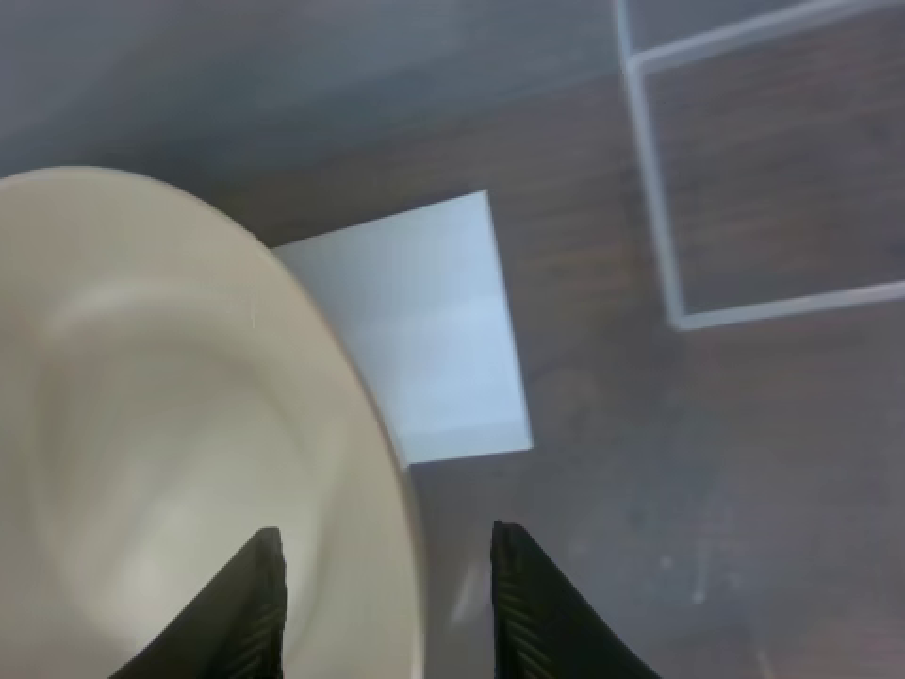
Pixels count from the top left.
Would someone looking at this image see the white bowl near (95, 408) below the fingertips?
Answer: no
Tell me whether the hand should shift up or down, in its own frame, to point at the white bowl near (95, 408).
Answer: down
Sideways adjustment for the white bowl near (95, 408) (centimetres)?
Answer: left 9.3
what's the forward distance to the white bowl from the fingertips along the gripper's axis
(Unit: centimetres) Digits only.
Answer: 10.3
